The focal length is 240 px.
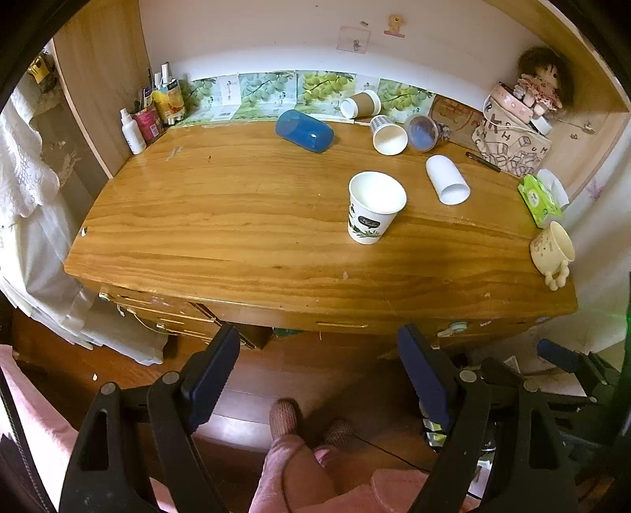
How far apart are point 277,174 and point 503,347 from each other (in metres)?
0.927

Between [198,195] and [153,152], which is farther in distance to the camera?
[153,152]

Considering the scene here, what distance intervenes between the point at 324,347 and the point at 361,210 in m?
0.799

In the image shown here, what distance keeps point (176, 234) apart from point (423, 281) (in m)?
0.382

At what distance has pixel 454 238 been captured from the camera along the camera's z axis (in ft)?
1.182

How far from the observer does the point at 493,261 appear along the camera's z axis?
1.126ft

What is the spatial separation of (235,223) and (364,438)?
941 millimetres

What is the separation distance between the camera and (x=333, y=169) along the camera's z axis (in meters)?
0.418

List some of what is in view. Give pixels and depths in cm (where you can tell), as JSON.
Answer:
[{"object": "smooth white cylinder cup", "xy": [448, 179], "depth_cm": 36.0}, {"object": "tapered white paper cup", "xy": [375, 207]}]

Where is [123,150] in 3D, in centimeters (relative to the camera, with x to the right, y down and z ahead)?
(-49.1, -28.7, 41.9)

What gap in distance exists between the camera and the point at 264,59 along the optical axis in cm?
43.1

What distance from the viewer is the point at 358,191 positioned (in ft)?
0.970

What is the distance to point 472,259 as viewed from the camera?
1.124 feet

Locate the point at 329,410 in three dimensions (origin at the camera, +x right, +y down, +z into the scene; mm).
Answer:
(55, 589, 840)

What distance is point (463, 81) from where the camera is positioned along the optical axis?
40.8 centimetres

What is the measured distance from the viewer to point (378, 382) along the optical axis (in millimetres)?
898

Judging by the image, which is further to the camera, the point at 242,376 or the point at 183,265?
the point at 242,376

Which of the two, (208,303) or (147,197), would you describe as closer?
(208,303)
